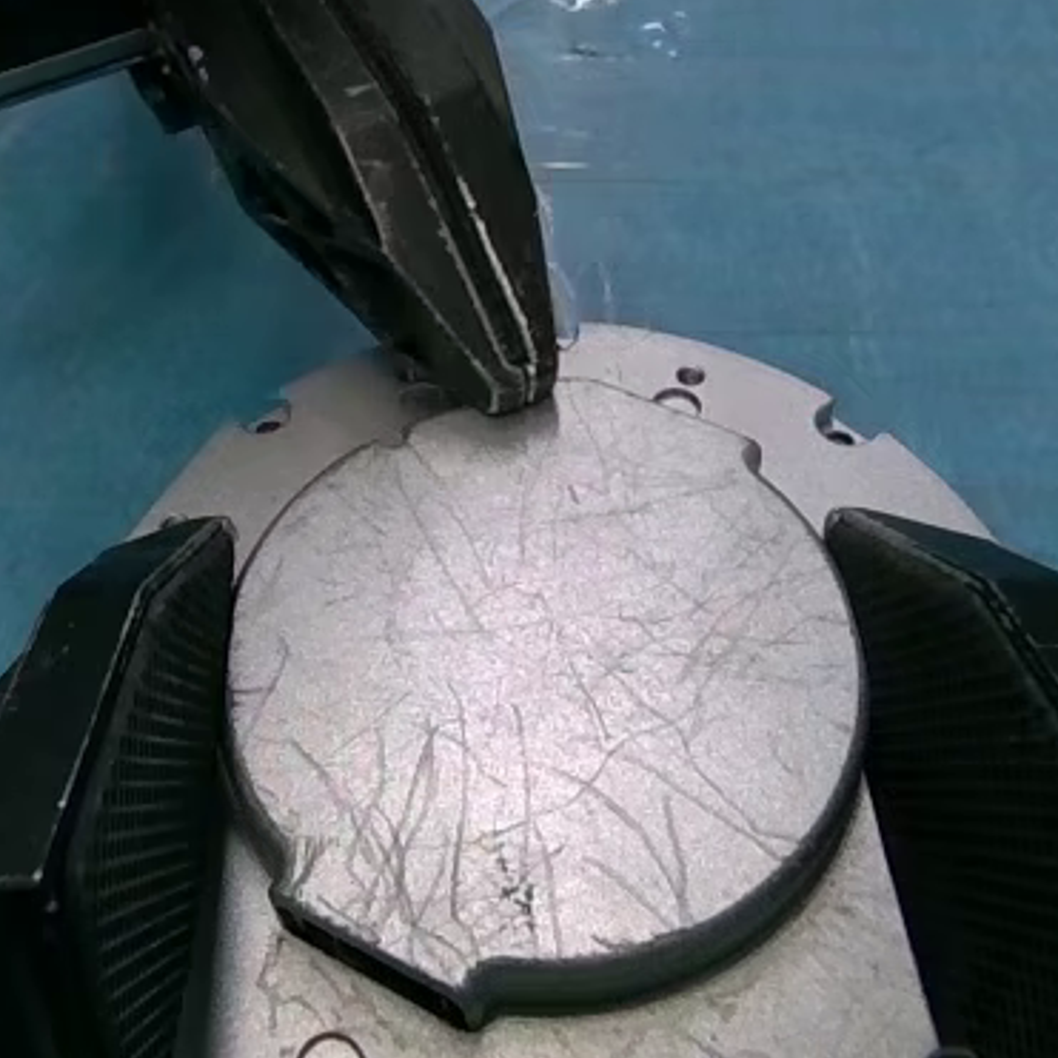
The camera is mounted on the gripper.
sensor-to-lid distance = 3.5 inches
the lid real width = 2.0 inches
